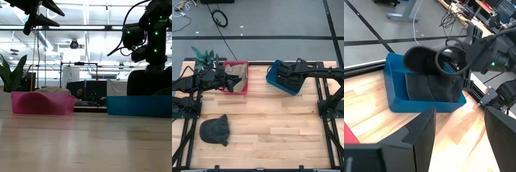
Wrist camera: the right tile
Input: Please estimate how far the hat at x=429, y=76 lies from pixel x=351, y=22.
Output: Approx. 2.07 meters
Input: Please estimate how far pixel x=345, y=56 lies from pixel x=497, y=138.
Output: Approx. 1.85 meters
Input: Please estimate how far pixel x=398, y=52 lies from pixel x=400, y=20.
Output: Approx. 1.02 meters
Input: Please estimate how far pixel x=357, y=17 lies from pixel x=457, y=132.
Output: Approx. 2.34 meters
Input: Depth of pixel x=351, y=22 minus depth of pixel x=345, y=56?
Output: Approx. 0.44 meters
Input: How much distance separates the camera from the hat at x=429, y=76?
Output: Approx. 0.49 meters
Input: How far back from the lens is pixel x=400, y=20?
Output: Approx. 2.89 meters
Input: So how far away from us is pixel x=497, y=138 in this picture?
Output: Approx. 0.08 meters
